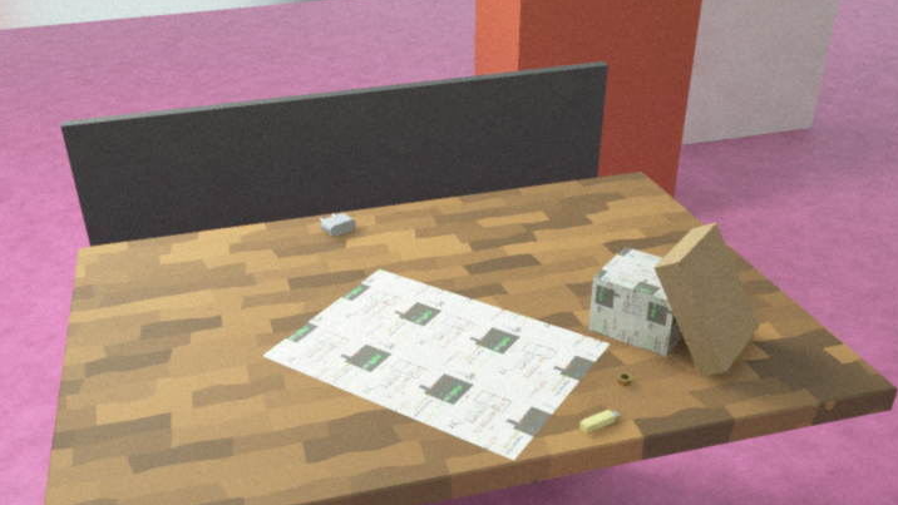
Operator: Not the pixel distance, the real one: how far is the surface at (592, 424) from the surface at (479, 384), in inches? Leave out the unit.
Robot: 4.8
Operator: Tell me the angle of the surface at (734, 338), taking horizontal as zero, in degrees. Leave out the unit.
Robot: 59
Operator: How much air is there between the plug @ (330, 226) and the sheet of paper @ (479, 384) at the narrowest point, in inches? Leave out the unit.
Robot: 4.2
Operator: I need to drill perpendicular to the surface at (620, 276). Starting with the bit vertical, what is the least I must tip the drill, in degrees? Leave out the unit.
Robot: 0
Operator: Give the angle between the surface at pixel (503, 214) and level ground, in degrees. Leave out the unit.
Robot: 0
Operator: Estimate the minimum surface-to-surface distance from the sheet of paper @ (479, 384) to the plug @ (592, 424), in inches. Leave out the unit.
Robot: 1.2
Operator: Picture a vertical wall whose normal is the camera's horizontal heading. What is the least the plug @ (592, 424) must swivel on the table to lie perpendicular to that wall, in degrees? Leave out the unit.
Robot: 60
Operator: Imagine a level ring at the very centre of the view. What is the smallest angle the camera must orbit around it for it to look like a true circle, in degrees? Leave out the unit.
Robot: 61
